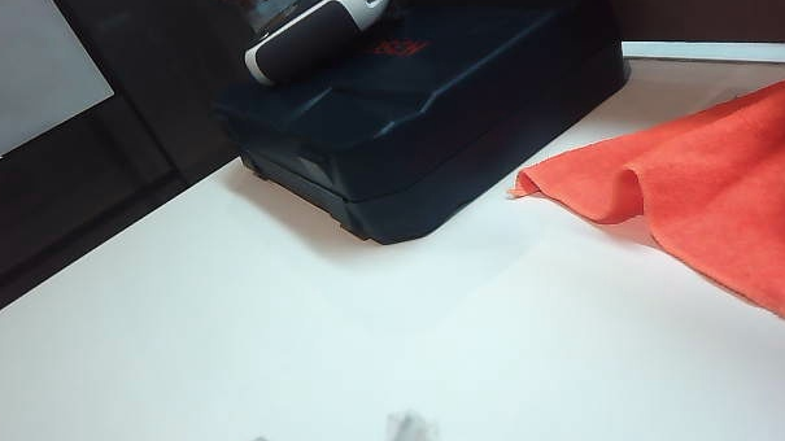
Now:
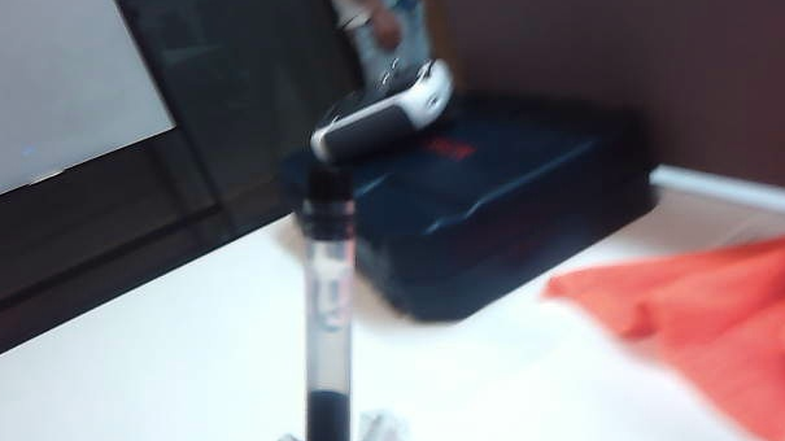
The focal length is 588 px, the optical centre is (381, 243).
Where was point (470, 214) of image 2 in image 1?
[422, 111]
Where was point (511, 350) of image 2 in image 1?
[484, 255]
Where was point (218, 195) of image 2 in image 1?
[173, 160]
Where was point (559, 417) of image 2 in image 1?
[543, 314]
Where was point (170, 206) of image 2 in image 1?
[127, 179]
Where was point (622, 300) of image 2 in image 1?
[599, 181]
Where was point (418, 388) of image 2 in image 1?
[387, 310]
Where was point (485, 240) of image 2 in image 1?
[443, 139]
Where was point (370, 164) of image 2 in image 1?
[311, 81]
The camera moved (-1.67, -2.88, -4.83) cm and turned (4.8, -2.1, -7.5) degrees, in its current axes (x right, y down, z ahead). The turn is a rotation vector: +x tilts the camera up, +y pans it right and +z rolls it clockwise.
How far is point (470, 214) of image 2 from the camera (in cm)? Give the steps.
Same point in image 1: (422, 111)
Lens distortion: small
Without the rotation = (422, 111) rotated by (-4.8, 2.1, 7.5) degrees = (456, 169)
Shift in y = 169 - 214 = -45 px
Pixels from centre = 169 - 243 = -74 px
Depth = (focal length * move down - pixels from centre * move ahead) / shift = (588 * (-2.88) - (-74) * (-4.83)) / (-45) = (-1693.44 - 357.42) / (-45) = -2050.86 / (-45) = 45.6 cm
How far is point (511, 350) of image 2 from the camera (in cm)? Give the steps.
Same point in image 1: (484, 255)
Lens distortion: small
Without the rotation = (484, 255) rotated by (-4.8, 2.1, 7.5) degrees = (501, 320)
Shift in y = 320 - 350 = -30 px
Pixels from centre = 320 - 243 = 77 px
Depth = (focal length * move down - pixels from centre * move ahead) / shift = (588 * (-2.88) - 77 * (-4.83)) / (-30) = (-1693.44 - (-371.91)) / (-30) = -1321.53 / (-30) = 44.1 cm
